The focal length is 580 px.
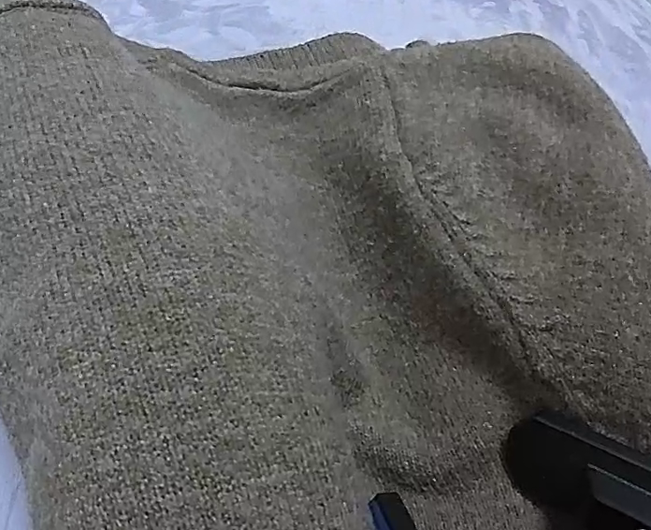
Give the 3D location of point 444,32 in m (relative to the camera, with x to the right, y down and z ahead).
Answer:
(0.093, -0.176, 0.404)

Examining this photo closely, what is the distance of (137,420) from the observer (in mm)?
81

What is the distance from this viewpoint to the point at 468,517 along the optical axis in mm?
118

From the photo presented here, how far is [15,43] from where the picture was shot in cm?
12.3

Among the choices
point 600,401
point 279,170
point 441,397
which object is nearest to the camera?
point 600,401

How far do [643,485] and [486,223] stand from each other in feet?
0.221

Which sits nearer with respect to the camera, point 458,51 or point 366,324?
point 366,324

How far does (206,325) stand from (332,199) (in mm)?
73

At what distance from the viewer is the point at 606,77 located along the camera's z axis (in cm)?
45.2

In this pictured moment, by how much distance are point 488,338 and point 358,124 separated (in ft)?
0.241

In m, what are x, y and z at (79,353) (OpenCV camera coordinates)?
(-0.039, 0.014, 0.086)

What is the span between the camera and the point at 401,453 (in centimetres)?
12.3

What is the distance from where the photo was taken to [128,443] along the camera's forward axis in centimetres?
7.9

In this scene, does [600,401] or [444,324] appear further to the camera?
[444,324]

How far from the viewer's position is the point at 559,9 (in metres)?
0.511

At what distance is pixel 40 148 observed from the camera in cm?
10.5

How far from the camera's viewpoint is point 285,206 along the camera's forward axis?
15.3cm

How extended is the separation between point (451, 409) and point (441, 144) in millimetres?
67

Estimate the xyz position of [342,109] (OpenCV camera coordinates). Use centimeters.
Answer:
(0.6, -4.7, 17.1)

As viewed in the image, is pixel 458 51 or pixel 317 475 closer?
pixel 317 475

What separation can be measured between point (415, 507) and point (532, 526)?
0.030 m

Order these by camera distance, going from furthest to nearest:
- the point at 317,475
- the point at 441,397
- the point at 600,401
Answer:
the point at 441,397 → the point at 600,401 → the point at 317,475
